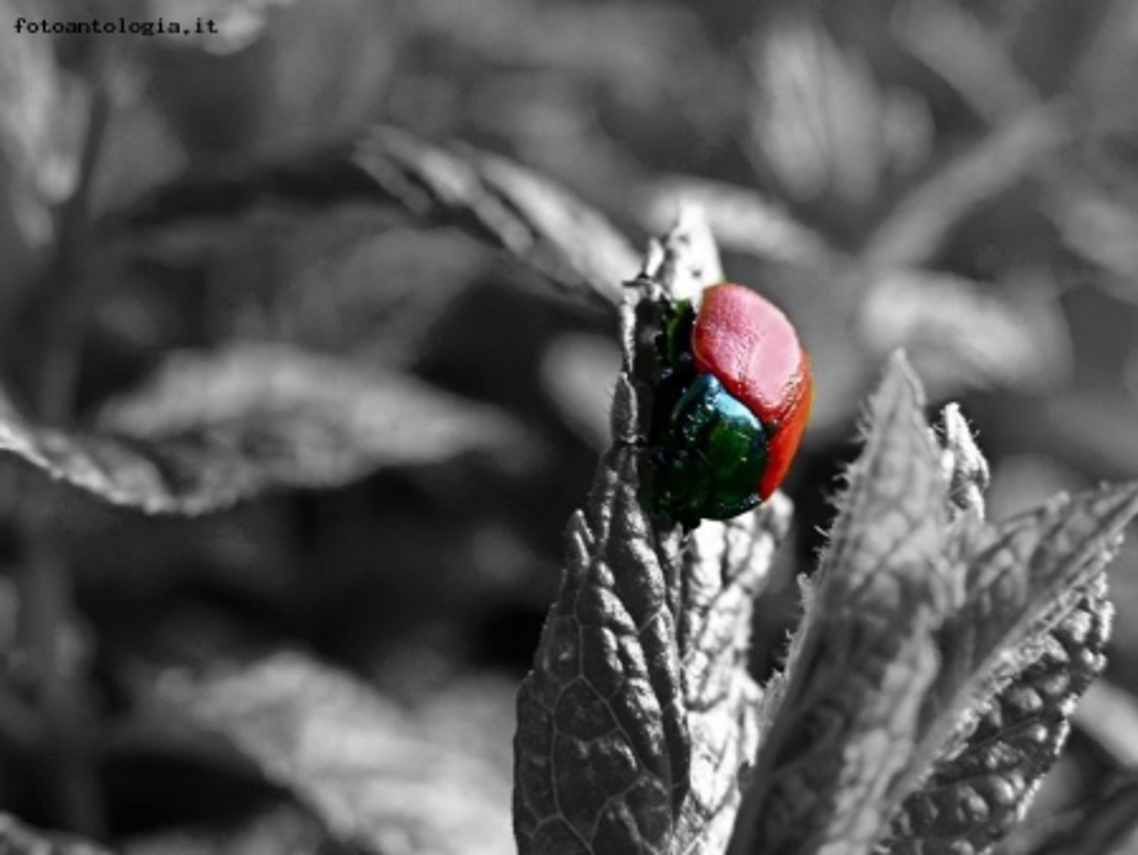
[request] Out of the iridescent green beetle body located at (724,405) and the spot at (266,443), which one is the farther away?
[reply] The spot at (266,443)
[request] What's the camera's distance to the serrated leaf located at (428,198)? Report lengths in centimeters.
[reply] About 10.6 cm
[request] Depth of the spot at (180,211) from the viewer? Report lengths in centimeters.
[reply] About 11.0 cm
